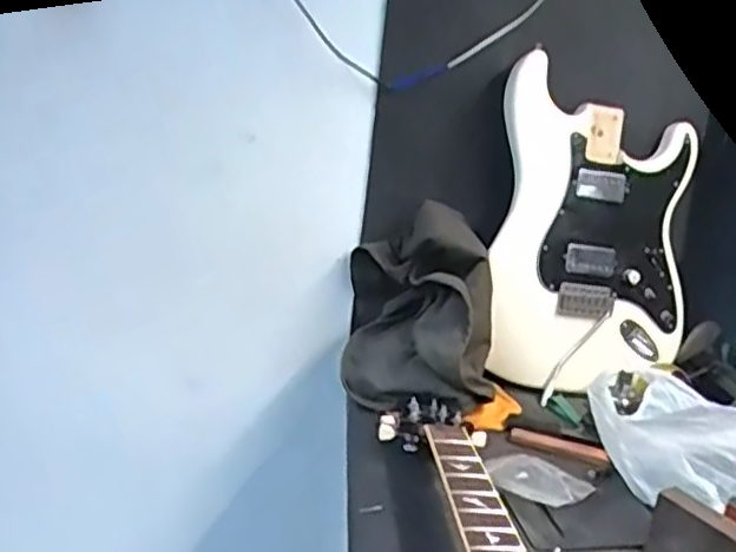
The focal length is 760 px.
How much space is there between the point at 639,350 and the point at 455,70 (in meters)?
0.47

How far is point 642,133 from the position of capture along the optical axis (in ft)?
3.46

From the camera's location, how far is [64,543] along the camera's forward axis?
157.2 cm

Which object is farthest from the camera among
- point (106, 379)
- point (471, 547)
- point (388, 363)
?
point (106, 379)

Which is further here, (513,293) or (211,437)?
(211,437)

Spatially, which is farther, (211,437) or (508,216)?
(211,437)

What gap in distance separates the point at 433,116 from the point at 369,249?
20.8cm

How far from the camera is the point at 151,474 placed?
1528 mm

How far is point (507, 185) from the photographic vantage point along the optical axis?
42.05 inches

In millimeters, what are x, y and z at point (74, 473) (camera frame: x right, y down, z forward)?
(-571, 385, 1484)

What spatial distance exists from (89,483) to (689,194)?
1211 mm

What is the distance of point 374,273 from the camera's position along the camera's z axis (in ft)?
3.50

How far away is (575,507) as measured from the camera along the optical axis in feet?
2.56

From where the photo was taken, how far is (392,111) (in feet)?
3.48

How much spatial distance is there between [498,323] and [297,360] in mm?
508

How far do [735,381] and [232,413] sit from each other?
34.99 inches

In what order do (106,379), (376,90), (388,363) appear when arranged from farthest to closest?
(106,379), (376,90), (388,363)

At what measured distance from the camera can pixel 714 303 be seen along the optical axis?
1092mm

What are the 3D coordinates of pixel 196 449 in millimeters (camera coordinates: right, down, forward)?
(-343, 348, 1522)

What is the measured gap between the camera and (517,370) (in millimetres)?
1037

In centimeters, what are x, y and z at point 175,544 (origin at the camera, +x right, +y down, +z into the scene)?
(-41.3, 57.5, 163.1)

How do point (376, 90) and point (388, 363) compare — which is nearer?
point (388, 363)

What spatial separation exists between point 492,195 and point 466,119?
112 mm
